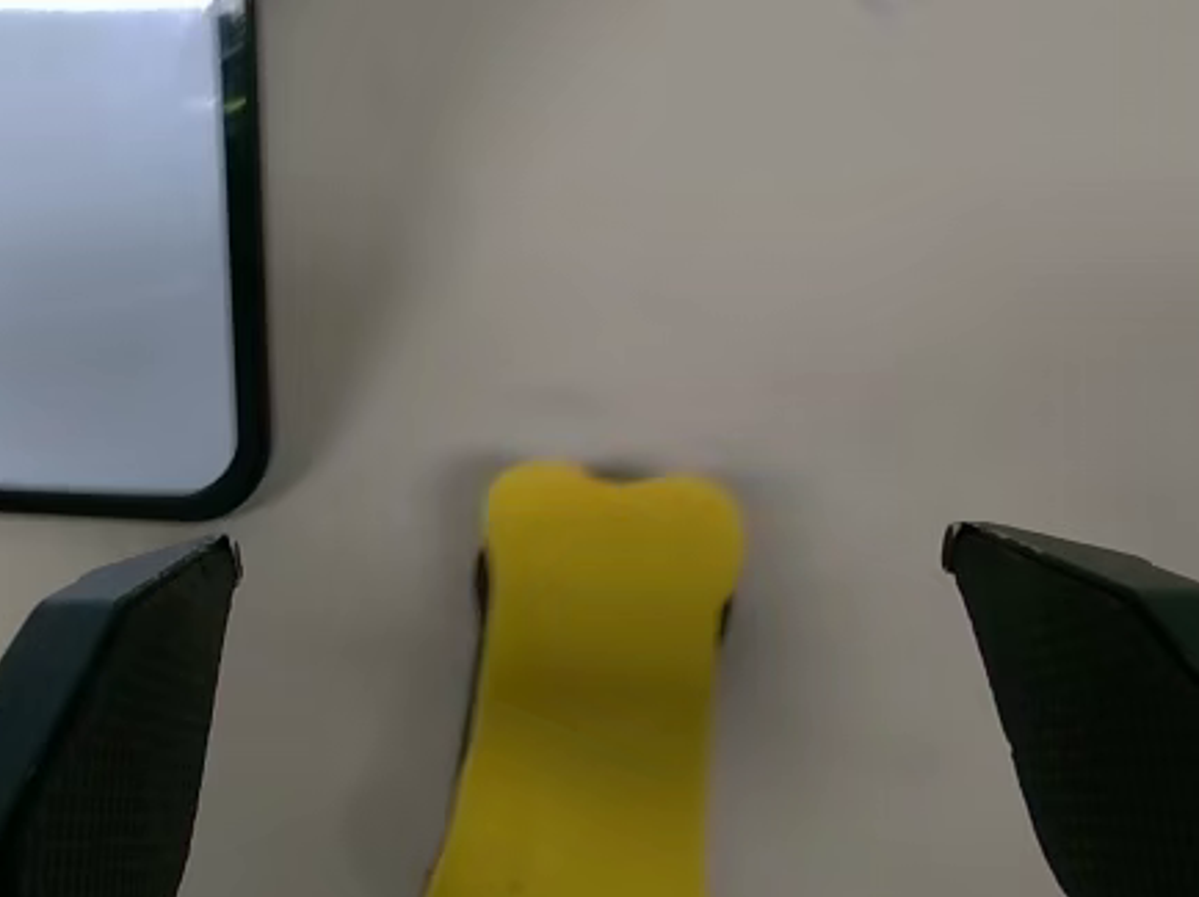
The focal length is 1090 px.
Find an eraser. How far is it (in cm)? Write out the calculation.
Pixel: (587, 741)
Opposite edges: (468, 737), (707, 758)
Span in the image = √((707 − 468)² + (758 − 737)²) = 240 px
Actual span ≈ 3.1 cm
Distance = focal length × actual span / span in the image = 1090 × 3.1 / 240 = 14.1 cm
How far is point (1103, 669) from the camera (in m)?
0.08
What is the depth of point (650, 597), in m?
0.14
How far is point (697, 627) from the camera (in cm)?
14.2
